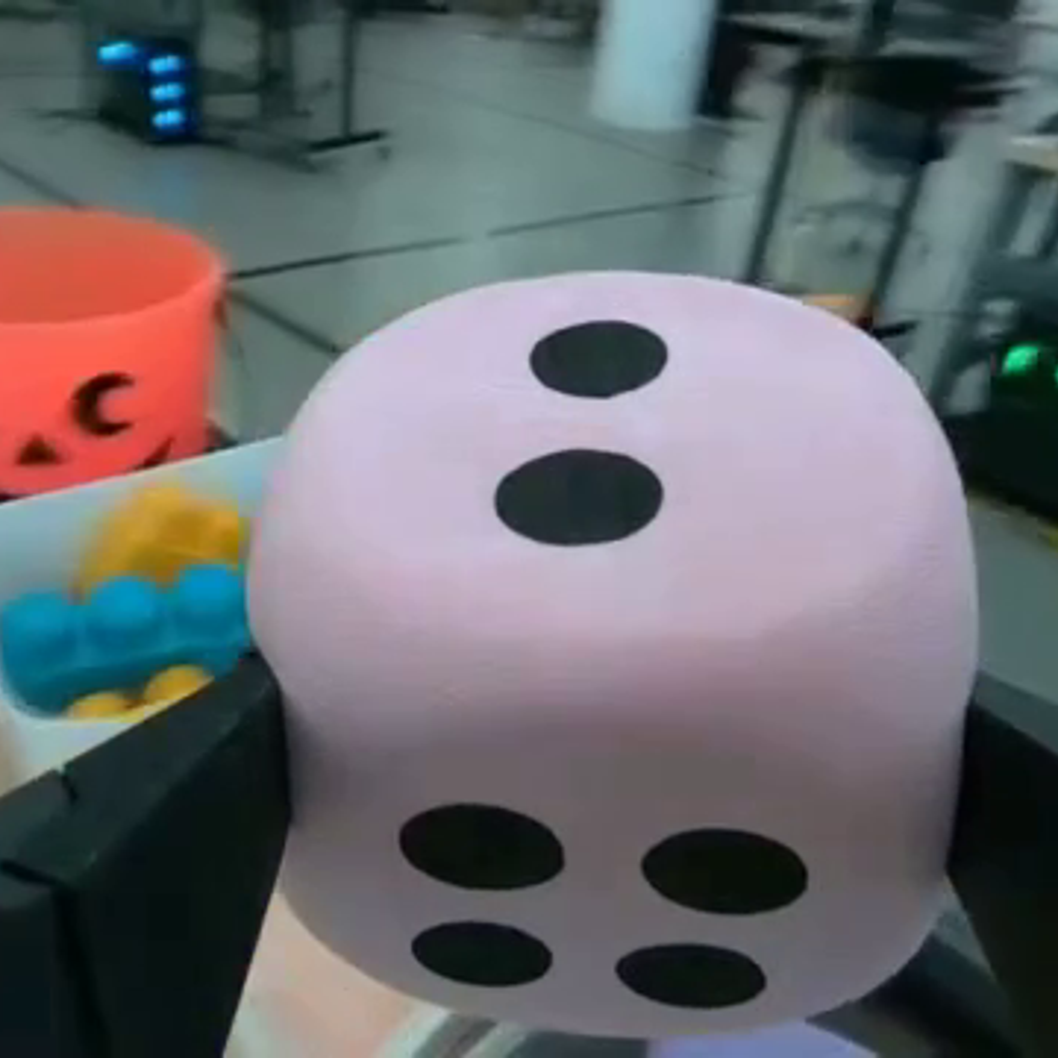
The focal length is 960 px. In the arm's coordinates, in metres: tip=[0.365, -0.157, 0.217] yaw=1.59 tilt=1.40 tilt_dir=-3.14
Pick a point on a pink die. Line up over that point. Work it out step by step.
Pink die: at (615, 598)
Going straight down, the gripper lands at: (613, 698)
Gap right in the picture ≈ -0.004 m
Gap up in the picture ≈ -0.013 m (measured parallel to the ground, though from here the point appears above the landing spot)
Picture right, in the arm's axes = (cos(yaw), sin(yaw)) = (cos(1.59), sin(1.59)) = (-0.019, 1.000)
Picture up, in the arm's axes = (-sin(yaw), cos(yaw)) = (-1.000, -0.019)
Move = gap right × picture right + gap up × picture up = -0.004 × (-0.019, 1.000) + (-0.013) × (-1.000, -0.019) = (0.013, -0.004) m
Target = tip + move = (0.365, -0.157) + (0.013, -0.004) = (0.378, -0.161) m
Distance to move = √(0.013² + (-0.004)²) = 0.014 m
Lined up already (within 0.02 m)? 0.014 < 0.02, so yes
